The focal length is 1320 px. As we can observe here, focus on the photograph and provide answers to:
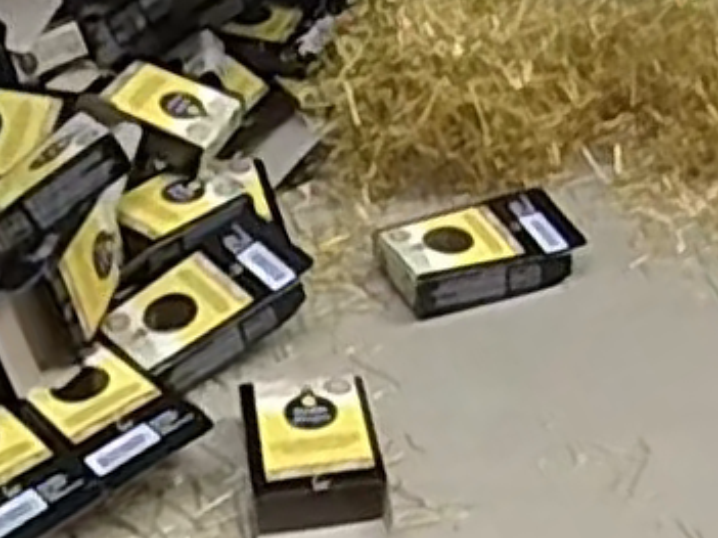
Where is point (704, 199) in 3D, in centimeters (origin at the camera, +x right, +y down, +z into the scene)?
(19.3, -3.9, 73.9)

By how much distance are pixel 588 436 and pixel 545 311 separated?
0.094 metres

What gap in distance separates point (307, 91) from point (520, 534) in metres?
0.315

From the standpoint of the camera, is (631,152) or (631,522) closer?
(631,522)

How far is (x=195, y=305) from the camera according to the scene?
62.2cm

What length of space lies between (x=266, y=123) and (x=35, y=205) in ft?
0.714

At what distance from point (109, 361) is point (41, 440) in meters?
0.056

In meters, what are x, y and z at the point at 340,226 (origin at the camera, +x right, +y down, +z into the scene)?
(-0.010, -0.023, 0.726)

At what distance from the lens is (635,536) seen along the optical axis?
539 mm

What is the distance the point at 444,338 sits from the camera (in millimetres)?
647

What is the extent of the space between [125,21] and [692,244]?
1.113 feet

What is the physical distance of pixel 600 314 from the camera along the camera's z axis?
0.665 metres

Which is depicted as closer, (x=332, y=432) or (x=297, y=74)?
(x=332, y=432)

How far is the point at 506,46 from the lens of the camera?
2.390 feet

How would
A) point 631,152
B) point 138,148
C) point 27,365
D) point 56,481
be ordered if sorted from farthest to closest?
point 631,152 → point 138,148 → point 27,365 → point 56,481

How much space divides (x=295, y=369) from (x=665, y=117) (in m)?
0.281

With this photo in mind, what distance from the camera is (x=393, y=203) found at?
745mm

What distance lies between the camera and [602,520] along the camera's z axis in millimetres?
546

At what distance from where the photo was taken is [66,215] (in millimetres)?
565

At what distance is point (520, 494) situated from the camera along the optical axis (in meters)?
0.559

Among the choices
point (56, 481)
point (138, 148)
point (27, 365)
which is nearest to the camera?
point (56, 481)

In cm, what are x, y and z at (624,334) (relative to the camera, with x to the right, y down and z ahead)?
(13.1, 3.2, 65.0)

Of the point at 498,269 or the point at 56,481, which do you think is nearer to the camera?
the point at 56,481
